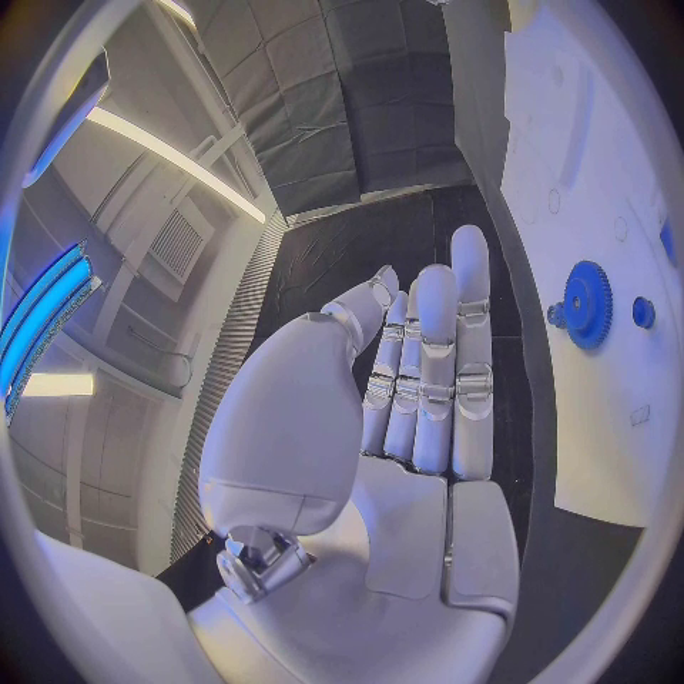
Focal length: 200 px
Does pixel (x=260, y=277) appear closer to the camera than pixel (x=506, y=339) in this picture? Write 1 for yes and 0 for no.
0
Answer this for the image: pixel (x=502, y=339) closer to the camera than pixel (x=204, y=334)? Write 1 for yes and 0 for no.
1
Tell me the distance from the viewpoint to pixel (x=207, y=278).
5.3 ft
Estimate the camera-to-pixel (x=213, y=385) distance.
4.0 ft
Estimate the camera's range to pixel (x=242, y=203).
4.5 ft
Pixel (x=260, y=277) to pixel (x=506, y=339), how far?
5.2 ft
